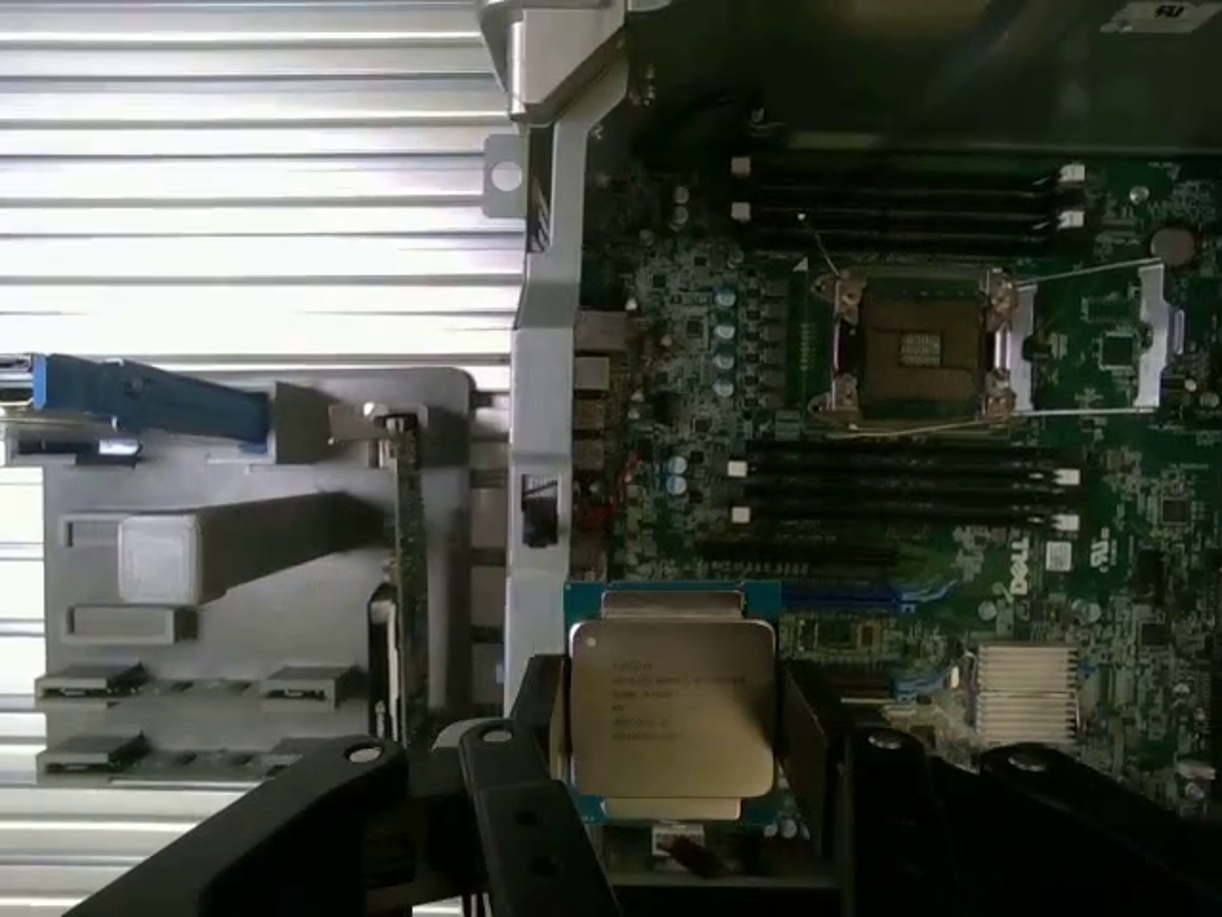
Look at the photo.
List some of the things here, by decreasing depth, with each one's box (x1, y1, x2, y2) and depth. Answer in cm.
1. gray plastic tool tray: [36, 369, 472, 781]; 36.9 cm
2. green computer motherboard: [575, 157, 1222, 814]; 35.2 cm
3. silver heat sink: [976, 642, 1079, 747]; 34.6 cm

